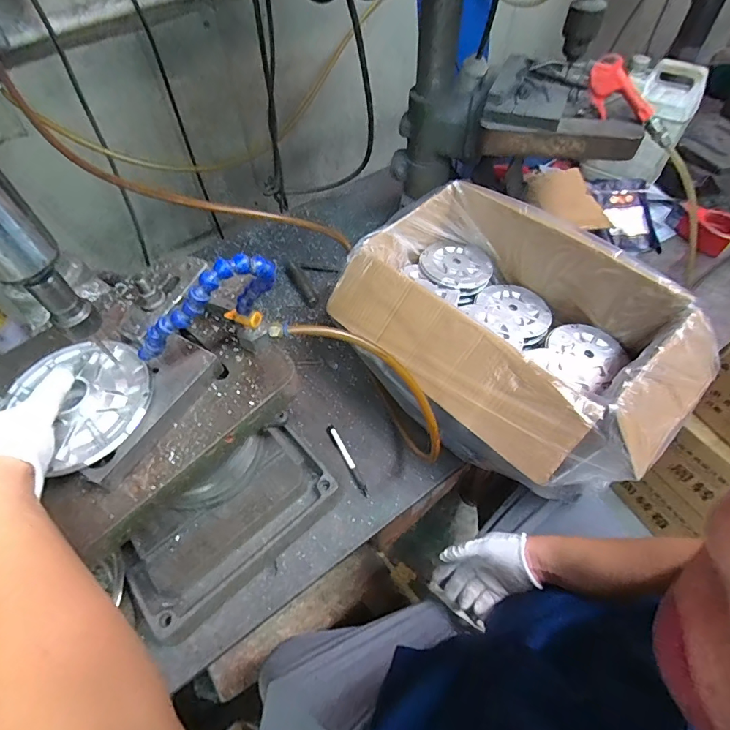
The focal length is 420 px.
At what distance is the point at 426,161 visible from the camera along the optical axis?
86.5 cm

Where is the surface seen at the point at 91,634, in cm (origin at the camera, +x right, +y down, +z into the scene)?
(-16.3, 16.1, 25.4)

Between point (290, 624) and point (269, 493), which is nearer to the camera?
point (269, 493)

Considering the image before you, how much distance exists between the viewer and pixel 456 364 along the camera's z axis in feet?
1.976

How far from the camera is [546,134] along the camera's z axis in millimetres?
696

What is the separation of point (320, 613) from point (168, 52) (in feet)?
4.020

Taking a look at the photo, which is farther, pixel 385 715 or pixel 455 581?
pixel 455 581

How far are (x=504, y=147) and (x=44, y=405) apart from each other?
2.477 feet

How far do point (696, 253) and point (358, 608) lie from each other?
1098 millimetres

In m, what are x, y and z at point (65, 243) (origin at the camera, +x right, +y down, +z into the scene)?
(-0.755, -0.307, 1.069)

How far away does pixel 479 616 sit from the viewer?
21.93 inches

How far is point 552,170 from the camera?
103.9cm

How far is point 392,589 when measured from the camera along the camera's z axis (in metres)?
1.062

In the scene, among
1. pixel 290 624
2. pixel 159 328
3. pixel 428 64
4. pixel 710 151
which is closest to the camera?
pixel 159 328

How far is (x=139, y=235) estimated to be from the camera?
108.6 centimetres

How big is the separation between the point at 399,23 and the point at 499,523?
1.189 m

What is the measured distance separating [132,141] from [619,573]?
3.763 ft

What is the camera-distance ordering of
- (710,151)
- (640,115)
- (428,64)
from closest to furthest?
1. (640,115)
2. (428,64)
3. (710,151)

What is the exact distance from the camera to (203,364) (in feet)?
1.372

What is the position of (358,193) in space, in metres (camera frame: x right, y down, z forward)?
(-0.019, -0.467, 1.154)

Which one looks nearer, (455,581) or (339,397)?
(455,581)

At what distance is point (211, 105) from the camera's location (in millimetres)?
1005

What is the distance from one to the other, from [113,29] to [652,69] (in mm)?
1062
